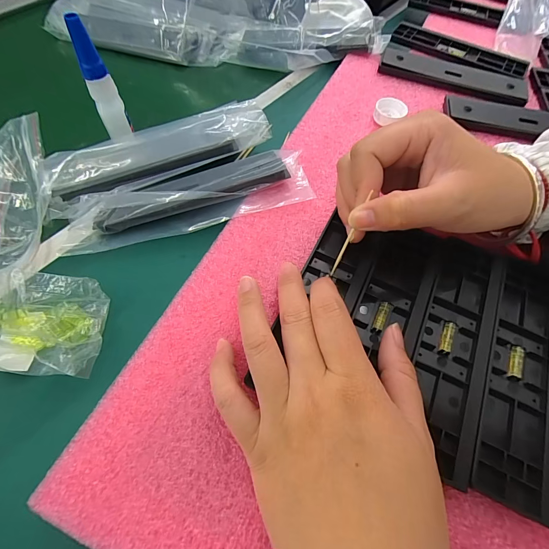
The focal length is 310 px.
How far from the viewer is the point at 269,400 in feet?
0.502

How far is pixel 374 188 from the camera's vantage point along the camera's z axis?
0.191 meters

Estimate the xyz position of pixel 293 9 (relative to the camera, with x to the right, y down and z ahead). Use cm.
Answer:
(2.3, -32.1, 38.1)

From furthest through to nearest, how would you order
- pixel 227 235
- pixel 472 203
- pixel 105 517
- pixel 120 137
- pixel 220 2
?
pixel 220 2 → pixel 120 137 → pixel 227 235 → pixel 472 203 → pixel 105 517

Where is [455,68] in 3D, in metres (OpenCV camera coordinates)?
(0.204, -0.233, 0.354)

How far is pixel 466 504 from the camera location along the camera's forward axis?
0.537 feet

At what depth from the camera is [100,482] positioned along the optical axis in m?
0.160

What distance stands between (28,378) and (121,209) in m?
0.134

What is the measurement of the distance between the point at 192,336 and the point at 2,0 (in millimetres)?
619

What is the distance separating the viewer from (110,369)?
0.685 feet

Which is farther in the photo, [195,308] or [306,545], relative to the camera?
[195,308]

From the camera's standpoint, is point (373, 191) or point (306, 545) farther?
point (373, 191)

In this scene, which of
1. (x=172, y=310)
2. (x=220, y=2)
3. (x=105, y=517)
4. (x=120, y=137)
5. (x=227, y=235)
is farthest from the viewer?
(x=220, y=2)

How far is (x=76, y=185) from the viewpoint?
0.263m

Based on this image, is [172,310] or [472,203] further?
[172,310]

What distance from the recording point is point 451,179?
179 mm

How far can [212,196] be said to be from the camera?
250mm

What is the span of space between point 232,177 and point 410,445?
215 mm

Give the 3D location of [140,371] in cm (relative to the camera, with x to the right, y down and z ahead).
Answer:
(-7.9, 5.8, 18.7)

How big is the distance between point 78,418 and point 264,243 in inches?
6.53

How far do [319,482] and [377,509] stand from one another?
24 mm

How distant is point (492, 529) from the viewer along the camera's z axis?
0.522ft

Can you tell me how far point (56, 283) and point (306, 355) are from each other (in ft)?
0.580
